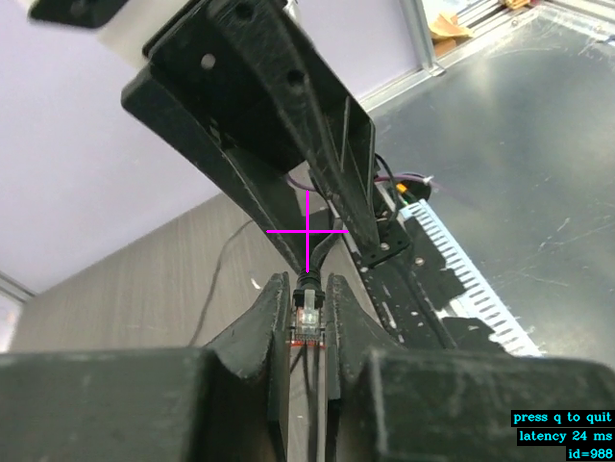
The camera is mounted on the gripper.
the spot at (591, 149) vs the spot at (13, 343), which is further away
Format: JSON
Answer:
{"value": "spot at (13, 343)"}
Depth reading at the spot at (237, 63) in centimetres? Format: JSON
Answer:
{"value_cm": 18.5}
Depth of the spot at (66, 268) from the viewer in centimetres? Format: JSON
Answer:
{"value_cm": 92.3}
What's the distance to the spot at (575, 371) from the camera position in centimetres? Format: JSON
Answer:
{"value_cm": 3.3}
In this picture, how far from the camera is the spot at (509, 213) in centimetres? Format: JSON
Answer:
{"value_cm": 52.7}
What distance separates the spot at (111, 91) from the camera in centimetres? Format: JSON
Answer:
{"value_cm": 72.2}
